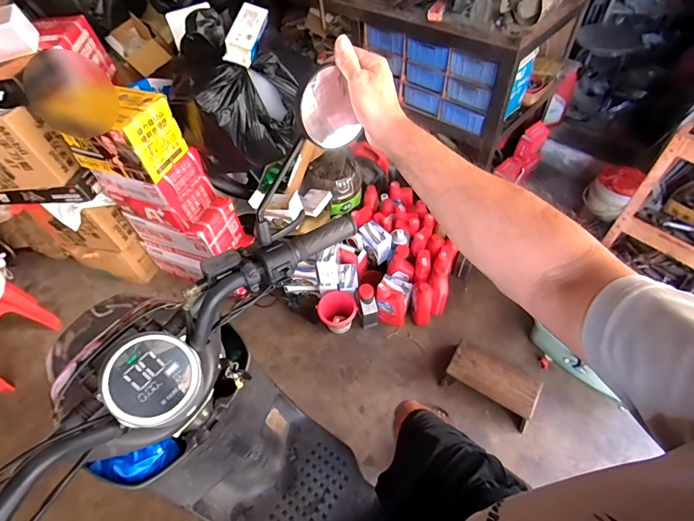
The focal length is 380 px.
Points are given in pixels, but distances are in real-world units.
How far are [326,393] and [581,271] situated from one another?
1240 millimetres

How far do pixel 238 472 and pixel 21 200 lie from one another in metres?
1.356

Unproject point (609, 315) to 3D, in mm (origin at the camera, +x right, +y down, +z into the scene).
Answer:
(194, 41, 280)

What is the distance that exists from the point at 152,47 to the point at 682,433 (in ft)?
6.803

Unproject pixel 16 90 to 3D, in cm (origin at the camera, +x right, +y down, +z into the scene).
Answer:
(-105.1, -53.9, 120.3)

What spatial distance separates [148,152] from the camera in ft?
3.902

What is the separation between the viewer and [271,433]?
43.69 inches

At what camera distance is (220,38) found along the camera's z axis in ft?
3.996

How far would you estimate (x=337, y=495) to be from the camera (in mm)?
1038

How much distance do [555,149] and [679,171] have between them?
939mm

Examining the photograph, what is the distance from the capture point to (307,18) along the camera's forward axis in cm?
210.6

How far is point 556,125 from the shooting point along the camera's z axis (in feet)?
8.022

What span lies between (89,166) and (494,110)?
5.153 feet

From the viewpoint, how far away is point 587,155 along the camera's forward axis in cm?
229.6

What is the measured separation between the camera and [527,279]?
360 millimetres

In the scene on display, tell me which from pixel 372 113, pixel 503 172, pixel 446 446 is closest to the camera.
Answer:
pixel 372 113

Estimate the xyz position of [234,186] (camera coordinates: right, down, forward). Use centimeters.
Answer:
(-49.5, -32.5, 166.8)

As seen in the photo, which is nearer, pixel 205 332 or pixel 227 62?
pixel 205 332

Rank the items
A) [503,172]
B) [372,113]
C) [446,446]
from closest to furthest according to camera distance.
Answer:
[372,113]
[446,446]
[503,172]

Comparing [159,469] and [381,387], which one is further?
[381,387]

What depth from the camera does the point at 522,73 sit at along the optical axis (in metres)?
1.710

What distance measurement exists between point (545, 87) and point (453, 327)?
4.504 ft
